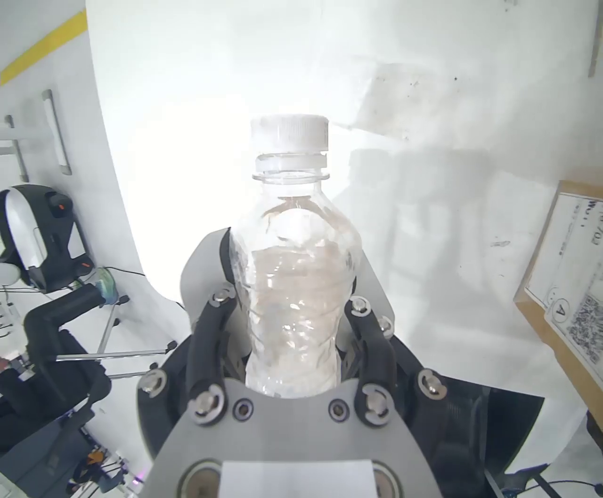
**Question:** Tell me if the spot at pixel <374, 112> is beyond 11 cm from the camera. Return JSON.
**Answer:** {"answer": true}

**Question:** is the spot at pixel <140, 166> more distant from the lens than the spot at pixel <111, 404>
Return JSON.
**Answer:** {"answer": false}

**Question:** Work out how far the spot at pixel <253, 186> is from the spot at pixel <111, 404>. [centimetres] Return JSON.
**Answer:** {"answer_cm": 347.8}

**Question:** Is the spot at pixel <426, 334> less than 40 cm from the camera? Return JSON.
**Answer:** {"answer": true}

**Question:** Which is the far one, the spot at pixel <253, 186> or the spot at pixel <371, 124>? Return JSON.
**Answer:** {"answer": "spot at pixel <253, 186>"}

